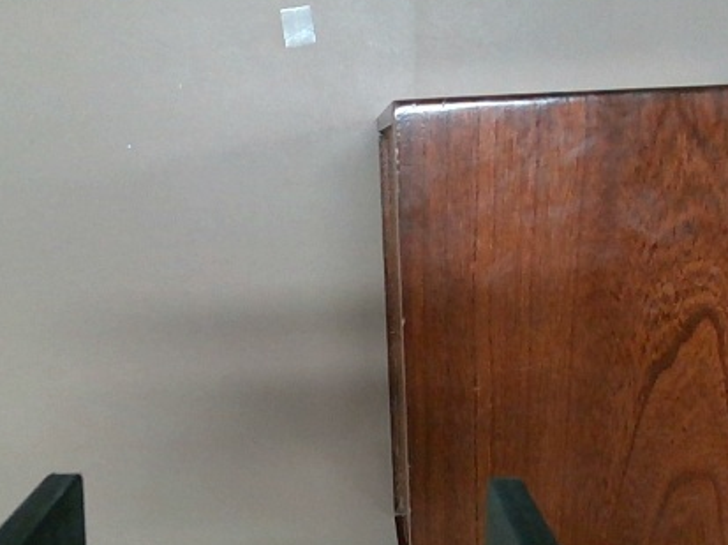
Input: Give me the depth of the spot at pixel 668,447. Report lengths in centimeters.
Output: 37.7 cm
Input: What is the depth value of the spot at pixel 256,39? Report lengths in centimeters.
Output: 52.9 cm
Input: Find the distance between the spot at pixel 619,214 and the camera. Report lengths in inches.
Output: 13.9 in
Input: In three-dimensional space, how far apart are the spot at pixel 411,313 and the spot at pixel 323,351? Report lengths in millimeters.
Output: 230 mm
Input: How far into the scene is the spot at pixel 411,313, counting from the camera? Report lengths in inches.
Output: 14.1 in
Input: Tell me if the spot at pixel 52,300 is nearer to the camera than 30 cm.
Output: no
